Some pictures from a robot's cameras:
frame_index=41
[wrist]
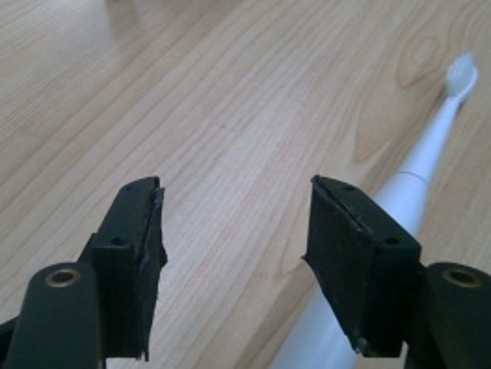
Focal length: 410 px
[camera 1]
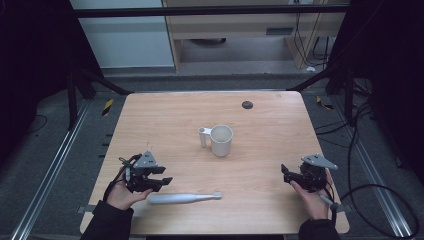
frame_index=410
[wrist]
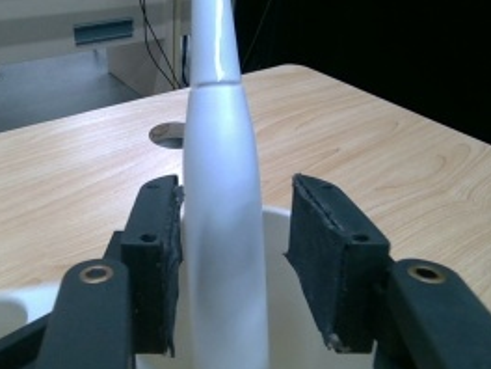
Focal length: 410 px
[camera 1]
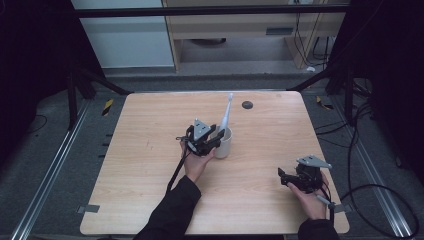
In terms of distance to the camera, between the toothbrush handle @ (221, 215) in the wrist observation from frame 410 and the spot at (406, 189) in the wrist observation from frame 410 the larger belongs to the spot at (406, 189) in the wrist observation from frame 410.
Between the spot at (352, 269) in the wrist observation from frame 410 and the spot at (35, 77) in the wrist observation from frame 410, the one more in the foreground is the spot at (352, 269) in the wrist observation from frame 410.
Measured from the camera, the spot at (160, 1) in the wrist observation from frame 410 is 56 inches away.
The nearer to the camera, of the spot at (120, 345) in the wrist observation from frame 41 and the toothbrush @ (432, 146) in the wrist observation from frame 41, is the spot at (120, 345) in the wrist observation from frame 41.
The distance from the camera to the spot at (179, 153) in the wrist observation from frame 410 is 14 inches.
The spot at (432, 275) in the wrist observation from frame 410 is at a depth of 3 inches.
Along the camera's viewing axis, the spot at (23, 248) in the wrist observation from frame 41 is 7 inches out.
